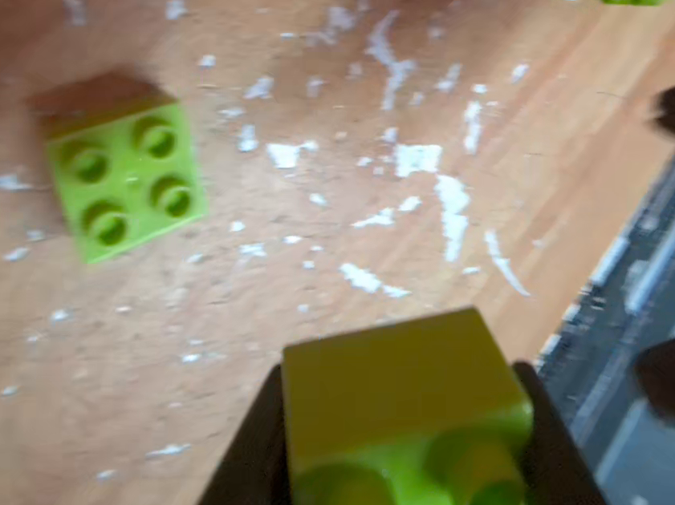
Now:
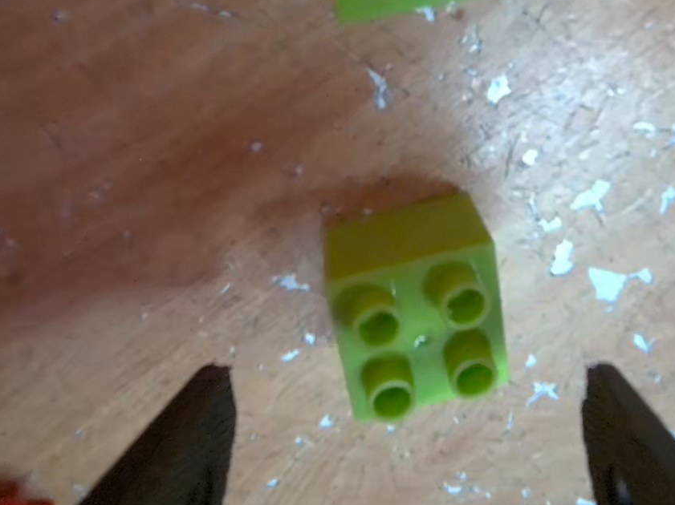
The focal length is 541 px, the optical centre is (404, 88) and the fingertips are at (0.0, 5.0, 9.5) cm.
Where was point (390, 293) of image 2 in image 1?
[101, 143]
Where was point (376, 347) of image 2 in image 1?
[92, 187]
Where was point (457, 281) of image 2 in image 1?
[155, 126]
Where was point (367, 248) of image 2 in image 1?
[80, 125]
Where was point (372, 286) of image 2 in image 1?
[85, 141]
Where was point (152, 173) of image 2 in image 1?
out of view
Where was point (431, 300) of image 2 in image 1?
[136, 146]
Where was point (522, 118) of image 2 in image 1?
[197, 30]
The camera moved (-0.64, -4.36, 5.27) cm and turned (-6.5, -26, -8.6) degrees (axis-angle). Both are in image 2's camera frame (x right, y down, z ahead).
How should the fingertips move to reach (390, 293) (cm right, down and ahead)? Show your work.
Same point in image 1: (101, 143)
Lens distortion: small
With the camera's turn undone = (101, 143) rotated by (6.5, 26, 8.6) degrees = (373, 55)
Parallax in y = 55 − 293 = -238 px
Pixels from centre = 55 − 88 = -33 px
Depth = (focal length × move down − pixels from centre × move ahead) ÷ parallax = (541 × (-4.36) − (-33) × 5.27) ÷ (-238) = (-2358.76 − (-173.91)) ÷ (-238) = -2184.85 ÷ (-238) = 9.2 cm
Right of the camera ≈ -0.2 cm
Down from the camera ≈ 3.3 cm
From the fingertips = (right, down, depth) − fingertips = (-0.2, 3.3, 9.2) − (0.0, 5.0, 9.5) = (-0.2, -1.7, -0.3) cm
Between the fingers? maybe
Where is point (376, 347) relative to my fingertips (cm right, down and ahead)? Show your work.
Same point in image 1: (92, 187)
Lens distortion: small
With the camera's turn undone = (92, 187) rotated by (6.5, 26, 8.6) degrees = (362, 91)
Parallax in y = 91 − 347 = -256 px
Pixels from centre = 91 − 88 = 3 px
Depth = (focal length × move down − pixels from centre × move ahead) ÷ parallax = (541 × (-4.36) − 3 × 5.27) ÷ (-256) = (-2358.76 − 15.81) ÷ (-256) = -2374.57 ÷ (-256) = 9.3 cm
Right of the camera ≈ -0.5 cm
Down from the camera ≈ 4.2 cm
From the fingertips = (right, down, depth) − fingertips = (-0.5, 4.2, 9.3) − (0.0, 5.0, 9.5) = (-0.5, -0.8, -0.2) cm
Between the fingers? yes
